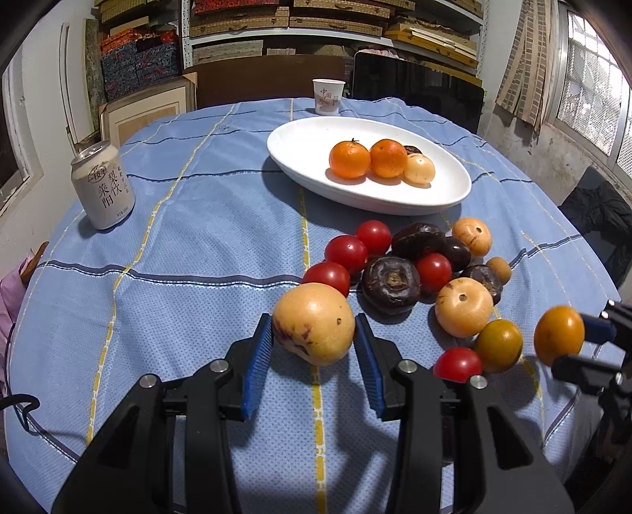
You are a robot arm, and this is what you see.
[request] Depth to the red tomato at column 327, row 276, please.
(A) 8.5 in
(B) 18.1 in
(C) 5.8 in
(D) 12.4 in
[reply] C
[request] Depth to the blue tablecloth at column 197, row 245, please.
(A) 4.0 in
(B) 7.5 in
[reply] B
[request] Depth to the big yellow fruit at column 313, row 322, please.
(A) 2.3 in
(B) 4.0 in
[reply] B
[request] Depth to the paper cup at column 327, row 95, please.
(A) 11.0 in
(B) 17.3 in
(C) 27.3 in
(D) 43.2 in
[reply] B
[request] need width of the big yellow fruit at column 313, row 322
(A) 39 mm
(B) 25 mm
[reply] A
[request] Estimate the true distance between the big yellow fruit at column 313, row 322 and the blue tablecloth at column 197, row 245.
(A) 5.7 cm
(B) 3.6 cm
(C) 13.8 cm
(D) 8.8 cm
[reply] C
